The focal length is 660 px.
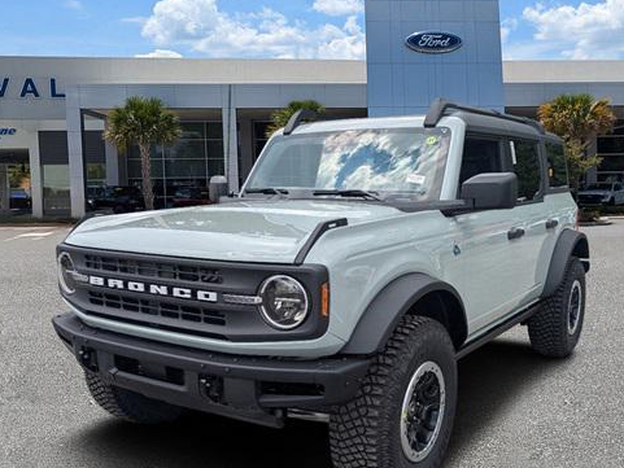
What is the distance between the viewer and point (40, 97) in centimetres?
3436

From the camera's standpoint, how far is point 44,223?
30.9 m

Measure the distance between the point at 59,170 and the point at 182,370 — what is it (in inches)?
1489

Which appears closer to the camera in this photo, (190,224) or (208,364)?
(208,364)

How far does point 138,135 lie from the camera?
91.8 feet

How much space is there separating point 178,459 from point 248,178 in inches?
83.9

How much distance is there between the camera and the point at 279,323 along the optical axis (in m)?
2.86

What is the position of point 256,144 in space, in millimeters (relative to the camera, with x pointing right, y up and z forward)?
(-3139, 5042, 37273)

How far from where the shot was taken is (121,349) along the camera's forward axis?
10.7 feet

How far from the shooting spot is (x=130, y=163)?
37457 mm

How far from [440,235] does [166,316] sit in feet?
5.09

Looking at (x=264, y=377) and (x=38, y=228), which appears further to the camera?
(x=38, y=228)

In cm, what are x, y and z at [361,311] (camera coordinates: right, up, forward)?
(23, -36, 302)

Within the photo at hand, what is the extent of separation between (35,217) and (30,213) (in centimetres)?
504

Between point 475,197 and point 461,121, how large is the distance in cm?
84

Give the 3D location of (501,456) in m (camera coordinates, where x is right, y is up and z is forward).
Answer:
(1.10, -1.29, 3.75)

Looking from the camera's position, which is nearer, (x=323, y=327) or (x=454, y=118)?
(x=323, y=327)

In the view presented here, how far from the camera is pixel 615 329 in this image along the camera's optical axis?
22.7ft

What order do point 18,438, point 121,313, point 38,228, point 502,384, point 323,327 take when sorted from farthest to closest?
point 38,228, point 502,384, point 18,438, point 121,313, point 323,327

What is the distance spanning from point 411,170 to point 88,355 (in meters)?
2.20

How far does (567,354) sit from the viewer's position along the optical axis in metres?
5.82

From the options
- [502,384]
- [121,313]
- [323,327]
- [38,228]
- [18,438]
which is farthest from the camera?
[38,228]

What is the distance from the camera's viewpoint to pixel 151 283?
10.5 feet
